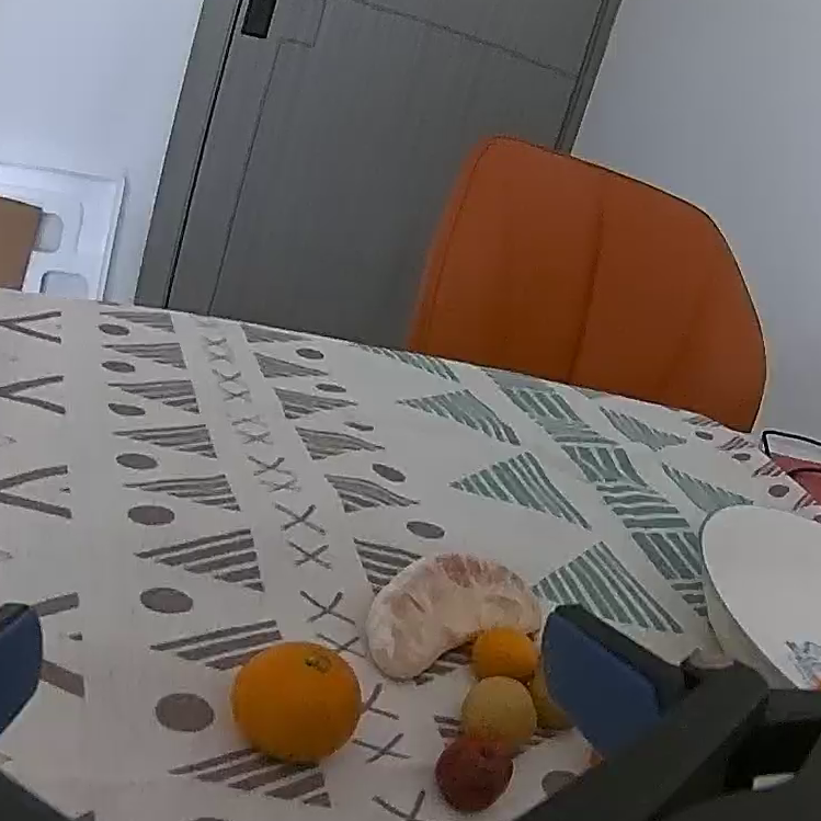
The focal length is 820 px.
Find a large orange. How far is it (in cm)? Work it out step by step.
Pixel: (296, 699)
Endpoints: (237, 672), (354, 731)
Size in pixels = sqrt((354 - 237)^2 + (731 - 672)^2) = 131 px
True size: about 3.9 cm
Depth = focal length * true size / size in pixels = 820 * 3.9 / 131 = 24.4 cm
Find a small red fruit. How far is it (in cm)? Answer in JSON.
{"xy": [474, 770], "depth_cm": 23.1}
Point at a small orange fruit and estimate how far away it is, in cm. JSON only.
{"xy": [505, 651], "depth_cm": 28.3}
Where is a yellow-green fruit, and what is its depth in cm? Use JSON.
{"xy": [498, 707], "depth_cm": 25.3}
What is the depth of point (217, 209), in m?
1.677
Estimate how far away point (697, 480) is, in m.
0.508
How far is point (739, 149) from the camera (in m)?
1.229
